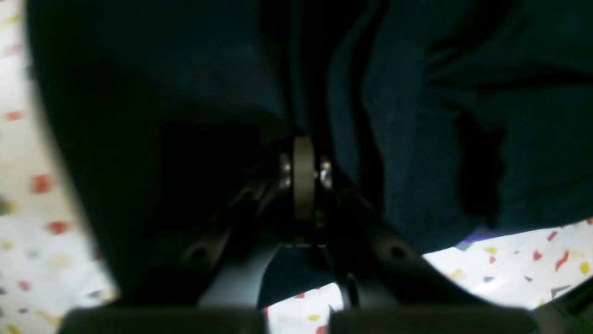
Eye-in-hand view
Less than 20cm from the camera: is that where the spot at column 51, row 165 is? Yes or no?
Answer: Yes
which is deeper the spot at column 30, row 142 or the spot at column 520, row 112
Answer: spot at column 520, row 112
For this image, determine the depth of the spot at column 32, row 195. (Unit: cm)
Answer: 12.7
